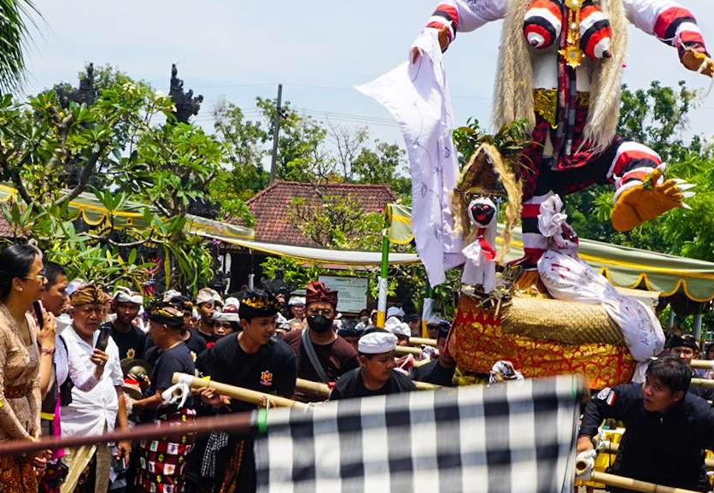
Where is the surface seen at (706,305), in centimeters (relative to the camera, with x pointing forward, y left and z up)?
(2755, -688, -117)

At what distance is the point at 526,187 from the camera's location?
27.2 ft

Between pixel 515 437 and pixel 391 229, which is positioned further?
pixel 391 229

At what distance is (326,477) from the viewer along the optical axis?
9.13ft

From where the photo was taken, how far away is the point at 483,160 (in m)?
8.03

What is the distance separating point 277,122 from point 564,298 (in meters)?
43.8

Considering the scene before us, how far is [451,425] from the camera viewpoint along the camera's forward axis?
277 cm

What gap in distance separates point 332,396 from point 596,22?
2732 mm

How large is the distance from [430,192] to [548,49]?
3.59 feet

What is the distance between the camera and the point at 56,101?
8.85 m

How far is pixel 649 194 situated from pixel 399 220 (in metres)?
10.3

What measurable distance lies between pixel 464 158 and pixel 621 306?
1.28 meters

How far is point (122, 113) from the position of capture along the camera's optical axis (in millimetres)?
8897

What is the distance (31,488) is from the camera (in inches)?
253

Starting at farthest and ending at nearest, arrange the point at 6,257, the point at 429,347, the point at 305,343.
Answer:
the point at 429,347, the point at 305,343, the point at 6,257

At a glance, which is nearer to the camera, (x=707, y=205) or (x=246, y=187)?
(x=707, y=205)

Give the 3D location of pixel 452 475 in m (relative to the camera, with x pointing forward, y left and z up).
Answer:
(2.76, -0.19, -0.46)

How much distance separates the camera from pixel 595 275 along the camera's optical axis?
857cm

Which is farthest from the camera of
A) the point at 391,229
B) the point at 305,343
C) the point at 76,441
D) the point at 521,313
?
the point at 391,229

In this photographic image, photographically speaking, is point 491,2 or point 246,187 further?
point 246,187

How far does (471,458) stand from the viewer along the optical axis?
277 centimetres

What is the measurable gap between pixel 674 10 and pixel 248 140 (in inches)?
1721

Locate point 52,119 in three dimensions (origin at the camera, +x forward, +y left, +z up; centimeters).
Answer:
(873, 196, 82)
